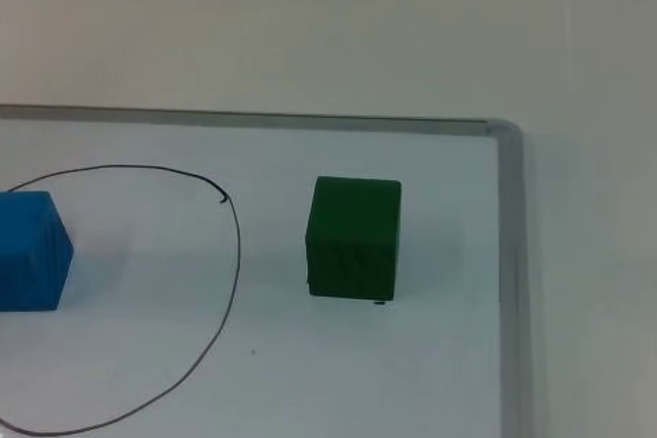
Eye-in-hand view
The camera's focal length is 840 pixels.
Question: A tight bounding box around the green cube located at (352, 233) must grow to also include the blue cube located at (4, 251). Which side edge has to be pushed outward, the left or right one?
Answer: left

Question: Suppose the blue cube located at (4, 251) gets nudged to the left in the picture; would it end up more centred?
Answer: no

